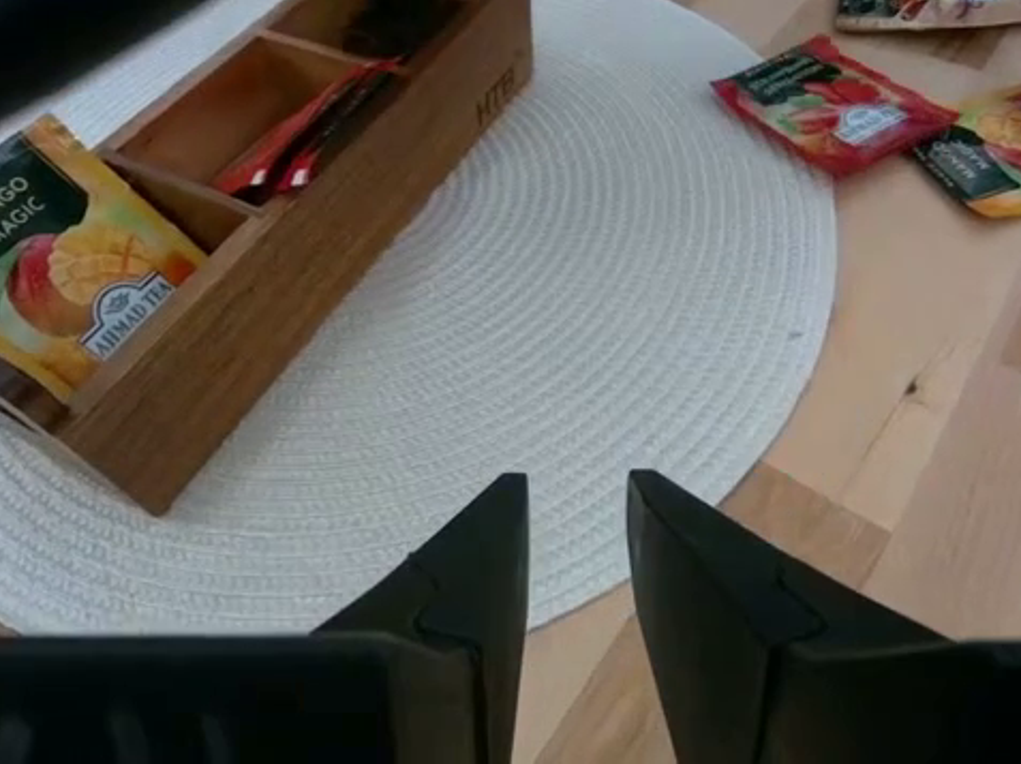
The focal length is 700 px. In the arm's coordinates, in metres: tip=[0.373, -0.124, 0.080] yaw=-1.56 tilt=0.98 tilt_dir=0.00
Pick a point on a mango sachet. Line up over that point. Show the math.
Mango sachet: pixel (39, 236)
Spot straight below the gripper: (557, 667)
Offset right in the picture ≈ -0.154 m
Offset up in the picture ≈ 0.110 m
Picture right, in the arm's axes = (cos(yaw), sin(yaw)) = (cos(-1.56), sin(-1.56)) = (0.011, -1.000)
Picture up, in the arm's axes = (-sin(yaw), cos(yaw)) = (1.000, 0.011)
Move = offset right × picture right + offset up × picture up = -0.154 × (0.011, -1.000) + 0.110 × (1.000, 0.011) = (0.108, 0.155) m
Target = tip + move = (0.373, -0.124) + (0.108, 0.155) = (0.481, 0.031) m
Distance to move = √(0.108² + 0.155²) = 0.189 m
Already lined up (within 0.02 m)? 0.189 ≥ 0.02, so no
